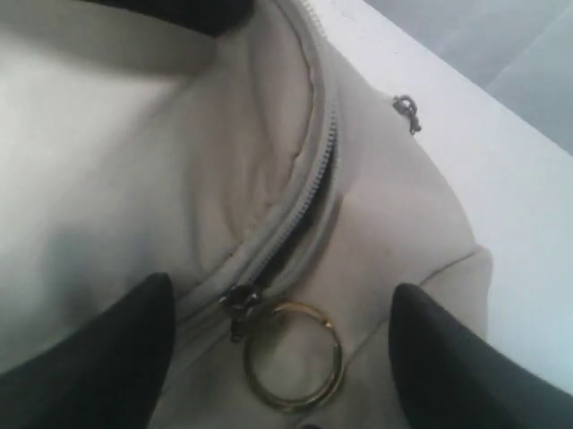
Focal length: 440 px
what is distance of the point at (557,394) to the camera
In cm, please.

7.1 centimeters

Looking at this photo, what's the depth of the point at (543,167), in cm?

45.0 centimeters

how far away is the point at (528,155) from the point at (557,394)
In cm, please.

43.7 centimeters

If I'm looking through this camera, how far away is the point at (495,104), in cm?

46.9 centimeters

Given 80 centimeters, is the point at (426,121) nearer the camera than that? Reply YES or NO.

YES

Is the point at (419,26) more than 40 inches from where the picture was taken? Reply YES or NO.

NO

